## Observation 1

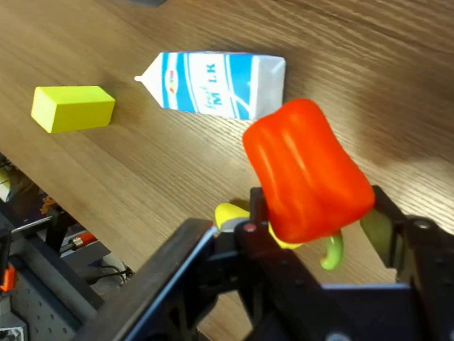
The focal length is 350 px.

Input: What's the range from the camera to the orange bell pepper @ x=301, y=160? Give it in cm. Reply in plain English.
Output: That's 14.3 cm.
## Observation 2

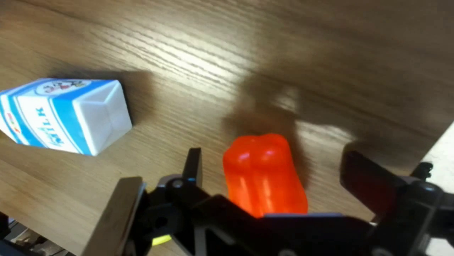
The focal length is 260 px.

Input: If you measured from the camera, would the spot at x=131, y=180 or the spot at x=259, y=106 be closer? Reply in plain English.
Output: Closer: the spot at x=131, y=180
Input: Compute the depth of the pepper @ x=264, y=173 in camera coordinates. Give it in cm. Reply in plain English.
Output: It's about 14.2 cm away.
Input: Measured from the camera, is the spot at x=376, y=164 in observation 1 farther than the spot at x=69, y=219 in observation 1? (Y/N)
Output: N
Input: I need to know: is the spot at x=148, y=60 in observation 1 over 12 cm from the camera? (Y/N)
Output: Y
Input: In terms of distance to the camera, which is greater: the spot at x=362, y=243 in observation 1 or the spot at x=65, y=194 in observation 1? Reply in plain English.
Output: The spot at x=65, y=194 in observation 1, it's more distant.
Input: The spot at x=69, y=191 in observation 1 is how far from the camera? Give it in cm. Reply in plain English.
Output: 41.7 cm.
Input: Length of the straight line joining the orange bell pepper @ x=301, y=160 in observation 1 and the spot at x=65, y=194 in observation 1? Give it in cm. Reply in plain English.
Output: I'd say 35.5 cm.
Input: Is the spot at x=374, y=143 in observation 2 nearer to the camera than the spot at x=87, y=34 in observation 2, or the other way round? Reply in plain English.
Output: The spot at x=374, y=143 in observation 2 is closest.
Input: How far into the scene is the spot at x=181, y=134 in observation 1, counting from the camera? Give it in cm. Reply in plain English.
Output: That's 30.0 cm.
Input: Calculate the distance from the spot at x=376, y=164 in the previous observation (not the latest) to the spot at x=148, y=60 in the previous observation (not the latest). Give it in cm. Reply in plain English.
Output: Close to 20.6 cm.
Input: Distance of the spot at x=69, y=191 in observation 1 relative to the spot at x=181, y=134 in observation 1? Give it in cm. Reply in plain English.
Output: My estimate is 19.1 cm.
